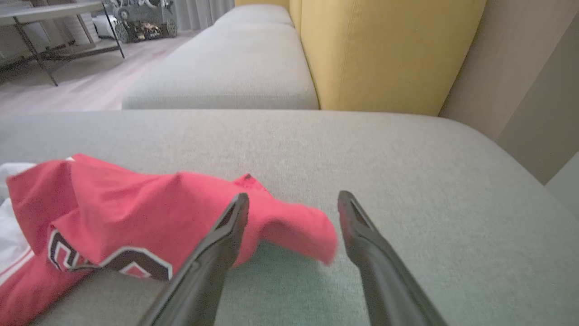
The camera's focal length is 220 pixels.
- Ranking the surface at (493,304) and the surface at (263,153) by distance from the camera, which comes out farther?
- the surface at (263,153)
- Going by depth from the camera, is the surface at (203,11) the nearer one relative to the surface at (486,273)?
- no
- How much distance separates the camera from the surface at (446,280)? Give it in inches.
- 8 inches
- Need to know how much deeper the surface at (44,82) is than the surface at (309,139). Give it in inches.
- 51 inches
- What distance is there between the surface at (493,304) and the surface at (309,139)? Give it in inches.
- 11 inches
